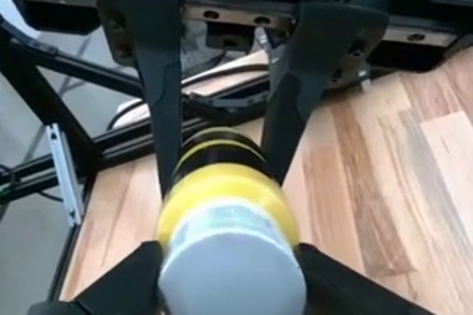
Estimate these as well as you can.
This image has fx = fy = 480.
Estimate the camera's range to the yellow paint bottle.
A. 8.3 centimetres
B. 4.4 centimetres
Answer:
A.
